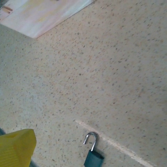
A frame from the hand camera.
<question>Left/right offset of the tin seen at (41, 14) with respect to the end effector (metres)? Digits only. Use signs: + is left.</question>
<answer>0.104</answer>
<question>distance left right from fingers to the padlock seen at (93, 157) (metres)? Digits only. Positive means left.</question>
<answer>0.012</answer>
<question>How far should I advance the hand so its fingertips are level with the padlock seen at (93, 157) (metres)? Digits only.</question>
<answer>0.059</answer>
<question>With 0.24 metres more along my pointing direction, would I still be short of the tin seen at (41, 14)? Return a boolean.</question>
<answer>False</answer>
